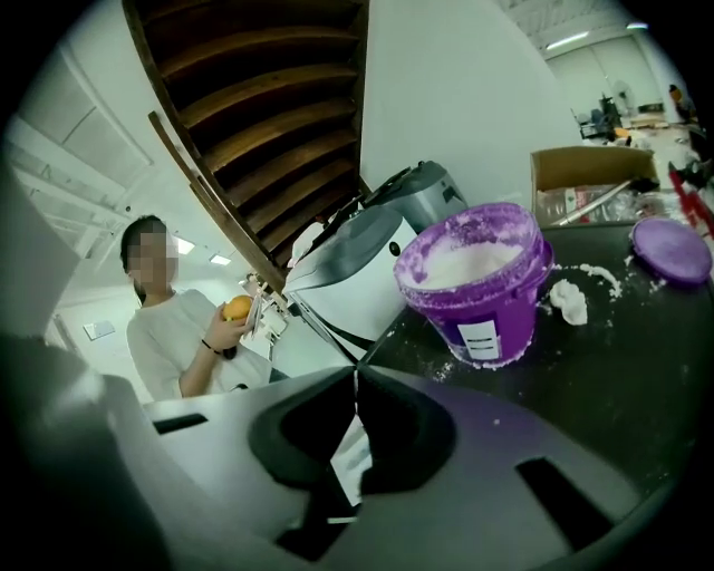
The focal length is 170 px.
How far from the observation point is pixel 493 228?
18.6 centimetres

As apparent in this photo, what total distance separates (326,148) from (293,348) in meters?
2.971

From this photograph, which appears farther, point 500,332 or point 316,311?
point 316,311

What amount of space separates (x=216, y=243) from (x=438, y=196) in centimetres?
402.2

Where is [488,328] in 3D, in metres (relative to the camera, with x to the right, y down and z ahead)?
(0.124, 0.044, 0.132)

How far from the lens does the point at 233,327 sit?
0.384m

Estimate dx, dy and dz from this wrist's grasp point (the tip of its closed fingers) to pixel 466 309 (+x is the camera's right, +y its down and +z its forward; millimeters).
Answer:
(100, -30, 19)

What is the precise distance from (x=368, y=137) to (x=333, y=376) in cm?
172.3

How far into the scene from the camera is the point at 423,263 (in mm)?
249

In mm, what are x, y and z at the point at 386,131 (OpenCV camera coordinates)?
(240, -1202, 1066)

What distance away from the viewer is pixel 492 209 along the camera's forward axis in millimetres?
171

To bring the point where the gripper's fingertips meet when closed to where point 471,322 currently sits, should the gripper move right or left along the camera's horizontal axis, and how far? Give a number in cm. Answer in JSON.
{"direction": "right", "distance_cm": 11.2}

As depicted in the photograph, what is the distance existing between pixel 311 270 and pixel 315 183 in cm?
116.6

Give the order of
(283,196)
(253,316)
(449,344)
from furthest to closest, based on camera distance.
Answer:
(283,196), (253,316), (449,344)

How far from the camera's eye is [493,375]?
0.169 meters

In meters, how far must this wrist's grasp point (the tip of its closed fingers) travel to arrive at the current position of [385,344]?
0.261

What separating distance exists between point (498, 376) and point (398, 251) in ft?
1.526

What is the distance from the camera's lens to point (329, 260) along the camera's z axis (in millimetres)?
493

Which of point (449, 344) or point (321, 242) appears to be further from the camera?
point (321, 242)

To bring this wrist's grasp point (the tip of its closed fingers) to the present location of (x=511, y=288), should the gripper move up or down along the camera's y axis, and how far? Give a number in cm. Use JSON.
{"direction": "up", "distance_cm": 4.8}

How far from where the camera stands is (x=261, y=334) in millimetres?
3533

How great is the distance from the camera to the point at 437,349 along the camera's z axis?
0.256 m

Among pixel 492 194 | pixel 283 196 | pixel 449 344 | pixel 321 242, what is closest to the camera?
pixel 449 344

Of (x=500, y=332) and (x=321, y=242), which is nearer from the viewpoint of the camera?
(x=500, y=332)

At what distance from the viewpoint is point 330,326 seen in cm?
65.7

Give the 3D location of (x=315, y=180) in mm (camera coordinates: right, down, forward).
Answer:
(-362, -891, 1323)

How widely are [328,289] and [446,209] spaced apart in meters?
0.845
